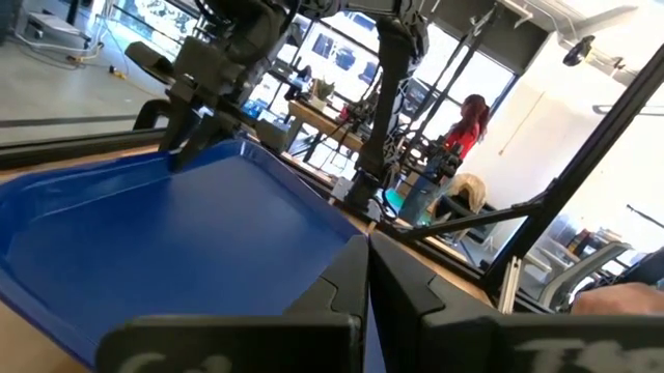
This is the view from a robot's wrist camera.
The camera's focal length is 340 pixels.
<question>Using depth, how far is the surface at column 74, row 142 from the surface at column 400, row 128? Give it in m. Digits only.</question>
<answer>0.554</answer>
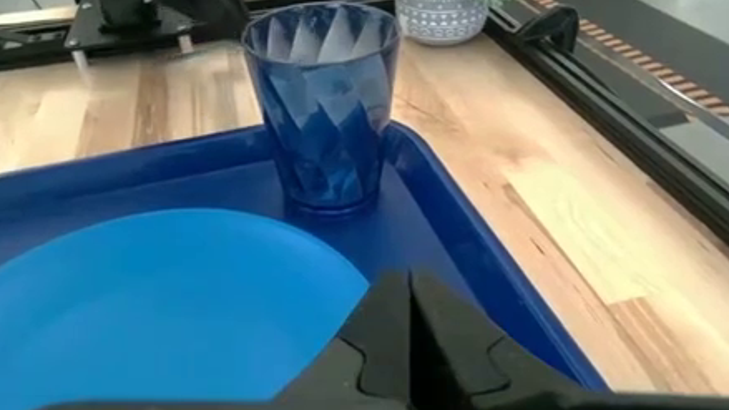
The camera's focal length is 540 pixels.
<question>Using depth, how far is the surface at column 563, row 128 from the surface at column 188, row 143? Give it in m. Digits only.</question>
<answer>0.281</answer>
